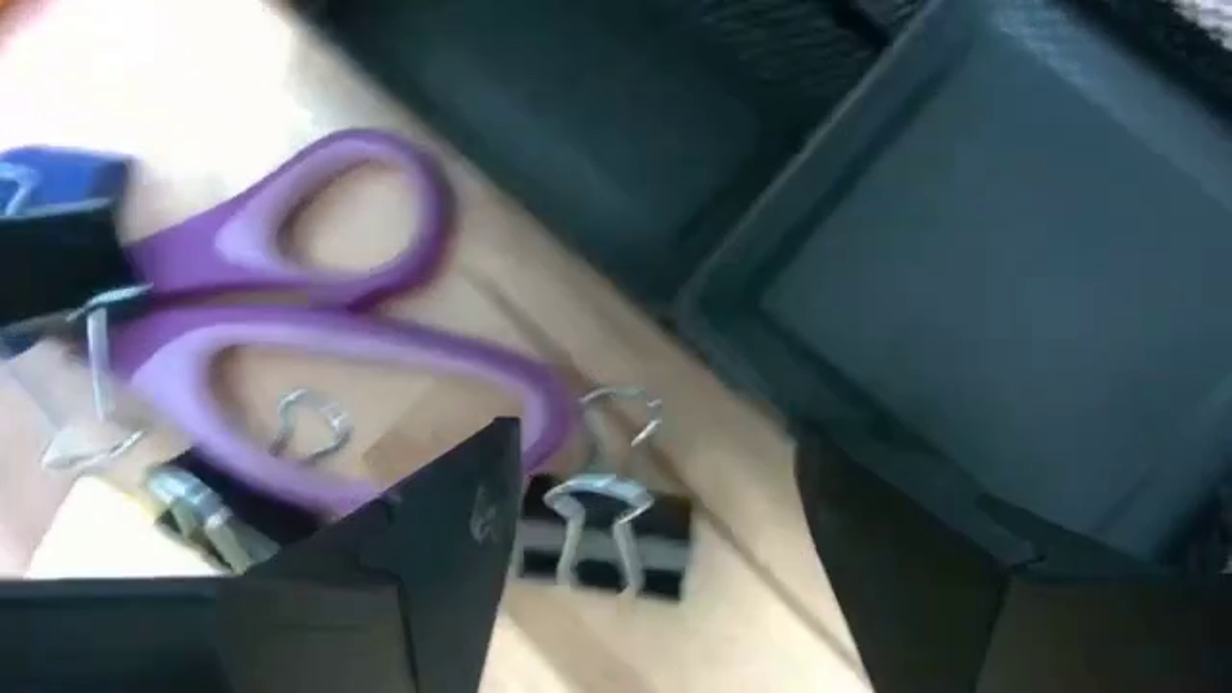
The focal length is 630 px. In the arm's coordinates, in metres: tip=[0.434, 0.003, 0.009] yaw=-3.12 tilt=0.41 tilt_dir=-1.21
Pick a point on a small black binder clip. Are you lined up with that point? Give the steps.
Small black binder clip: pixel (609, 536)
Spot straight below the gripper: (677, 438)
Offset right in the picture ≈ -0.013 m
Offset up in the picture ≈ -0.019 m
Picture right, in the arm's axes = (cos(yaw), sin(yaw)) = (cos(-3.12), sin(-3.12)) = (-1.000, -0.022)
Picture up, in the arm's axes = (-sin(yaw), cos(yaw)) = (0.022, -1.000)
Move = offset right · picture right + offset up · picture up = -0.013 · (-1.000, -0.022) + (-0.019) · (0.022, -1.000) = (0.013, 0.019) m
Goal = tip + move = (0.434, 0.003) + (0.013, 0.019) = (0.447, 0.022) m
Distance to move = √(0.013² + 0.019²) = 0.023 m
Lined up (within 0.02 m)? 0.023 ≥ 0.02, so no
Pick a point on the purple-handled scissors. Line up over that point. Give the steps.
Purple-handled scissors: pixel (289, 337)
Spot straight below the gripper: (677, 438)
Offset right in the picture ≈ -0.079 m
Offset up in the picture ≈ 0.021 m
Picture right, in the arm's axes = (cos(yaw), sin(yaw)) = (cos(-3.12), sin(-3.12)) = (-1.000, -0.022)
Picture up, in the arm's axes = (-sin(yaw), cos(yaw)) = (0.022, -1.000)
Move = offset right · picture right + offset up · picture up = -0.079 · (-1.000, -0.022) + 0.021 · (0.022, -1.000) = (0.079, -0.019) m
Goal = tip + move = (0.434, 0.003) + (0.079, -0.019) = (0.513, -0.016) m
Distance to move = √(0.079² + (-0.019)²) = 0.081 m
Lined up before the move (within 0.02 m)? 0.081 ≥ 0.02, so no
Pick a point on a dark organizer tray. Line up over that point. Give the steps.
Dark organizer tray: pixel (961, 289)
Spot straight below the gripper: (677, 438)
Offset right in the picture ≈ 0.056 m
Offset up in the picture ≈ 0.030 m
Picture right, in the arm's axes = (cos(yaw), sin(yaw)) = (cos(-3.12), sin(-3.12)) = (-1.000, -0.022)
Picture up, in the arm's axes = (-sin(yaw), cos(yaw)) = (0.022, -1.000)
Move = offset right · picture right + offset up · picture up = 0.056 · (-1.000, -0.022) + 0.030 · (0.022, -1.000) = (-0.055, -0.031) m
Goal = tip + move = (0.434, 0.003) + (-0.055, -0.031) = (0.379, -0.028) m
Distance to move = √((-0.055)² + (-0.031)²) = 0.063 m
Lined up before the move (within 0.02 m)? 0.063 ≥ 0.02, so no
